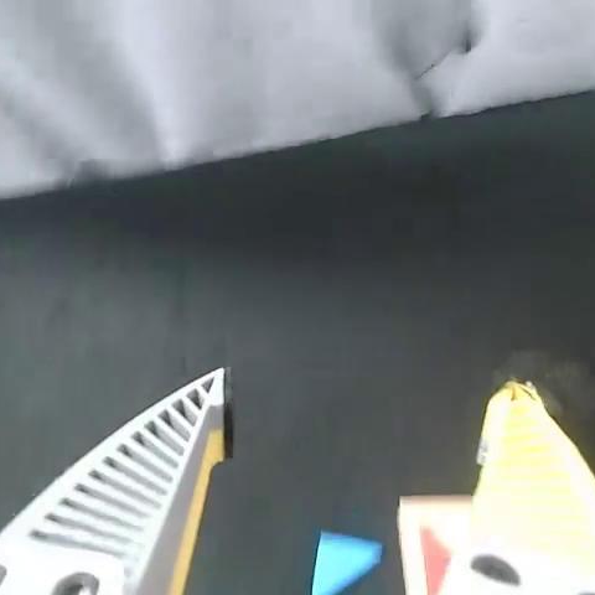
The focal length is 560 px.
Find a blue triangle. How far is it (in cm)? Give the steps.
Pixel: (346, 562)
Edge pixels: (313, 561), (368, 571)
Size in pixels = √((368 − 313)² + (571 − 561)²) = 56 px
True size ≈ 3.0 cm
Depth = focal length × true size / size in pixels = 560 × 3.0 / 56 = 30.0 cm
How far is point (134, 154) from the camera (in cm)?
46.7
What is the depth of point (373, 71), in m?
0.395
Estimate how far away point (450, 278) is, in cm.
36.4
